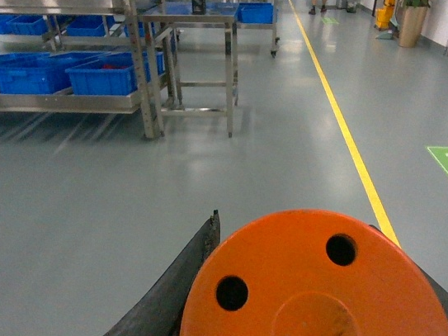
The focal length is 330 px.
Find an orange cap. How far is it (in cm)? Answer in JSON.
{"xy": [313, 287], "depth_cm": 6.7}
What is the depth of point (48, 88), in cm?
199.1
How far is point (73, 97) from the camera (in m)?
1.95
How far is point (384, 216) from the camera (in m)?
1.61
